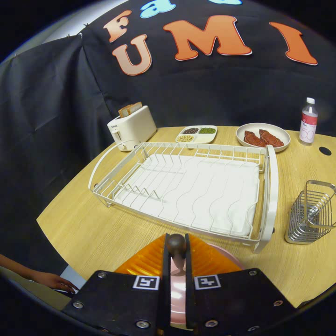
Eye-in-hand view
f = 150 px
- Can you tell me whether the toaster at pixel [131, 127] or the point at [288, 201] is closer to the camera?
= point at [288, 201]
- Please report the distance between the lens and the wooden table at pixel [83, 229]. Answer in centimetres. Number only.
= 34.1
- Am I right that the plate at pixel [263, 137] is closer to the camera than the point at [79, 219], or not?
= No
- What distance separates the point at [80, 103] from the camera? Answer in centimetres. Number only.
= 84.6
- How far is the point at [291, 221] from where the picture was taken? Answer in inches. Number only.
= 7.3
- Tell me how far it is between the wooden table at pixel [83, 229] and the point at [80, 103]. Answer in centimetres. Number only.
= 94.4
